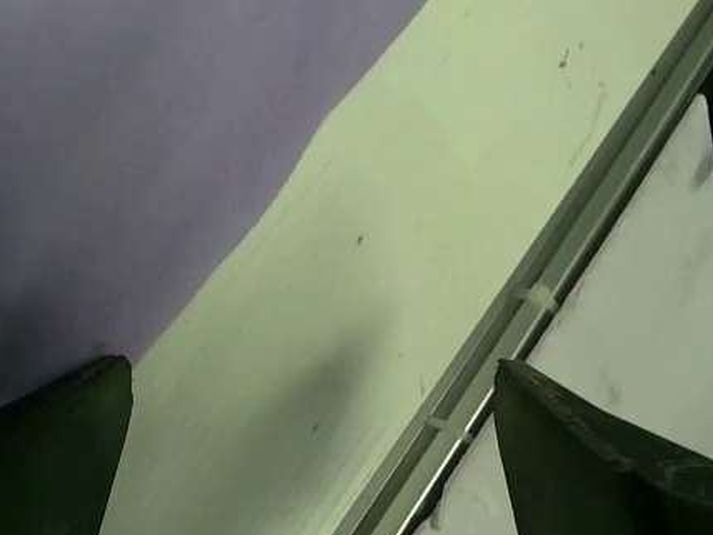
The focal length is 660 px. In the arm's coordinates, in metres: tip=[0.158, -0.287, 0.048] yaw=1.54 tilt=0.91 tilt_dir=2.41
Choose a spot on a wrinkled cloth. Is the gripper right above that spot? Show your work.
Wrinkled cloth: pixel (72, 85)
Where the gripper would land: (228, 337)
Gap right in the picture ≈ -0.037 m
Gap up in the picture ≈ 0.063 m
Picture right, in the arm's axes = (cos(yaw), sin(yaw)) = (cos(1.54), sin(1.54)) = (0.031, 1.000)
Picture up, in the arm's axes = (-sin(yaw), cos(yaw)) = (-1.000, 0.031)
Move = gap right × picture right + gap up × picture up = -0.037 × (0.031, 1.000) + 0.063 × (-1.000, 0.031) = (-0.064, -0.035) m
New position = tip + move = (0.158, -0.287) + (-0.064, -0.035) = (0.094, -0.322) m
Length of the move = √((-0.064)² + (-0.035)²) = 0.073 m
Lined up (within 0.02 m)? 0.073 ≥ 0.02, so no
